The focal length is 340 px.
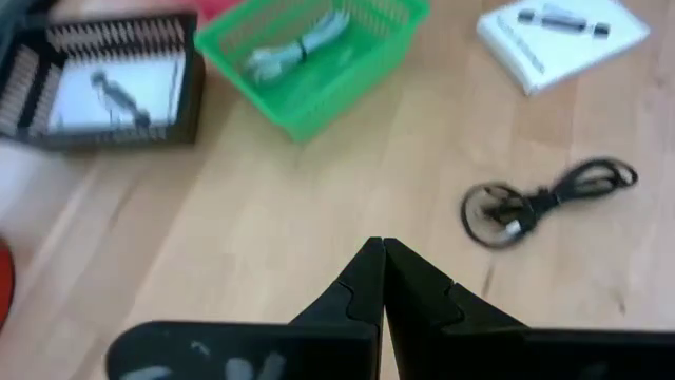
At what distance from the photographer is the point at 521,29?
300 millimetres

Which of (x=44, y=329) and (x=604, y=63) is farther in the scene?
(x=604, y=63)

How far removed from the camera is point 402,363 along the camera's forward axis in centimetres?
7.9

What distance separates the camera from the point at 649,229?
0.810 feet

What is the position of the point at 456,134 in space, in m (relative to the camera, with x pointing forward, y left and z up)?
(0.282, -0.096, 0.049)

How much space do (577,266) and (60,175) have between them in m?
0.412

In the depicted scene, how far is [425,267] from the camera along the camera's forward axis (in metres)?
0.081

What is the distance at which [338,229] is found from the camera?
0.845 ft

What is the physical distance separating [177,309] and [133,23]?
0.236 metres

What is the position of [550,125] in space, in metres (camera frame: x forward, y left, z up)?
(0.282, -0.174, 0.057)

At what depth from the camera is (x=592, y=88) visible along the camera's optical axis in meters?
0.293

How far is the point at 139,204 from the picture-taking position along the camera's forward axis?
27.2 cm

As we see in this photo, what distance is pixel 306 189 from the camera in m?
0.271

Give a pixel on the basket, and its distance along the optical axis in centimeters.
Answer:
(301, 48), 30.0 centimeters

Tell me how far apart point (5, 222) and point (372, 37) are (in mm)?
345

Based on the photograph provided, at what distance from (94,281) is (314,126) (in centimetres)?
20.2

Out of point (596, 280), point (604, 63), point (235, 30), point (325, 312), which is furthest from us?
point (604, 63)

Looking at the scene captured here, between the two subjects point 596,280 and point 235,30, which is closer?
point 596,280
